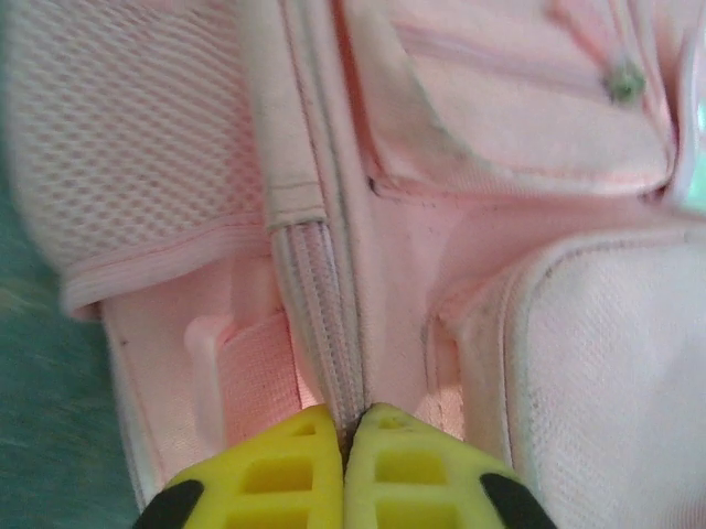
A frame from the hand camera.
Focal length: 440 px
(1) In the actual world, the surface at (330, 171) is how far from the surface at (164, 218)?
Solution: about 4.3 centimeters
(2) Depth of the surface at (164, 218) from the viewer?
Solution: about 10.4 centimeters
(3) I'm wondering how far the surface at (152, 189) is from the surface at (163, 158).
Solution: about 0.8 centimeters
